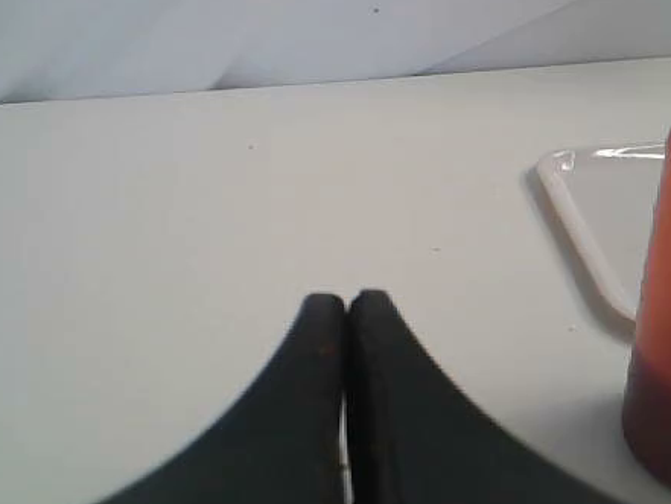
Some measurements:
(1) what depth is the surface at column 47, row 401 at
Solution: That's 388 mm.
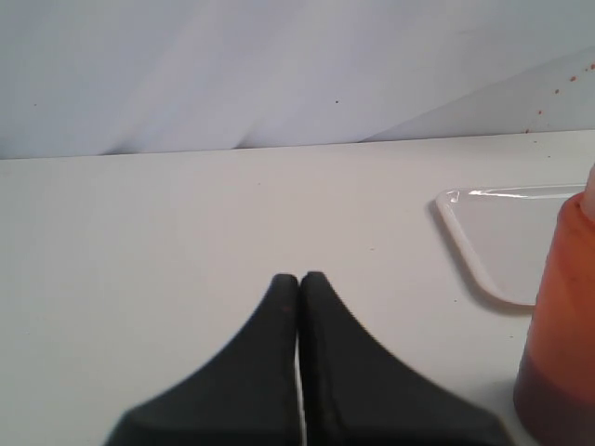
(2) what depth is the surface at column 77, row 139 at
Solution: That's 677 mm.
